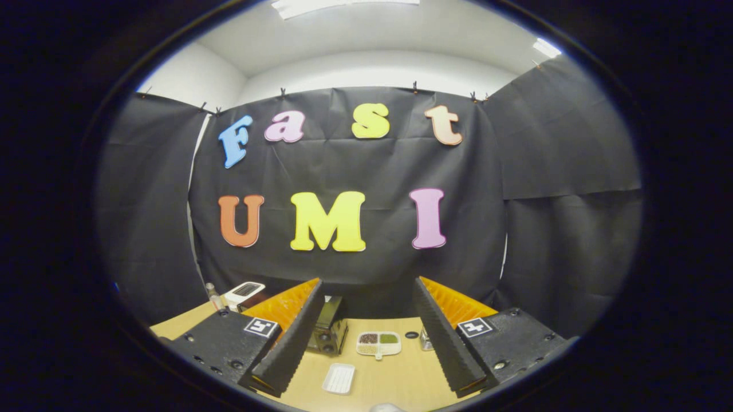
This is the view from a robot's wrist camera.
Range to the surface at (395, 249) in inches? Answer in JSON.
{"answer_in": 30.8}
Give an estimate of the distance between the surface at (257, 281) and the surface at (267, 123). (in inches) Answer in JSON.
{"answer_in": 39.8}
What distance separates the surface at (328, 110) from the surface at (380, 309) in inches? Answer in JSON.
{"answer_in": 47.0}
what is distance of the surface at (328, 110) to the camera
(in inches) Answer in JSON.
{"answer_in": 32.8}
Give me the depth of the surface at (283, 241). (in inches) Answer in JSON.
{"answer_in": 31.4}
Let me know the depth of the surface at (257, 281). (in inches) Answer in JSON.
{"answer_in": 29.8}
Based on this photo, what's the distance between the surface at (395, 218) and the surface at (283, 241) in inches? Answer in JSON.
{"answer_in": 21.5}
